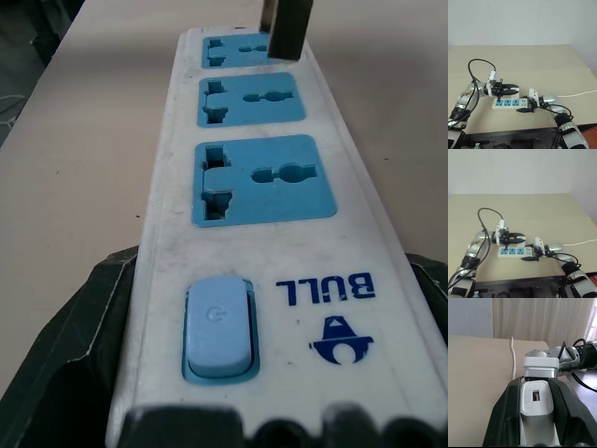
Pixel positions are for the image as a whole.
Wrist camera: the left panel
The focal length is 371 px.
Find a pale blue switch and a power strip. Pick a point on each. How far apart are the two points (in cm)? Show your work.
Pale blue switch: pixel (217, 328), depth: about 6.3 cm
Power strip: pixel (258, 271), depth: about 7.2 cm
Gap in the image plane: about 1.2 cm
Depth gap = 7.2 - 6.3 = 0.9 cm
Straight-line distance = sqrt(gap in the image plane^2 + depth gap^2) = sqrt(1.2^2 + 0.9^2) = 1.5 cm
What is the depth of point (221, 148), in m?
0.098
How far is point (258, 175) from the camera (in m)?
0.092
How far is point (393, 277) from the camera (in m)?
0.069
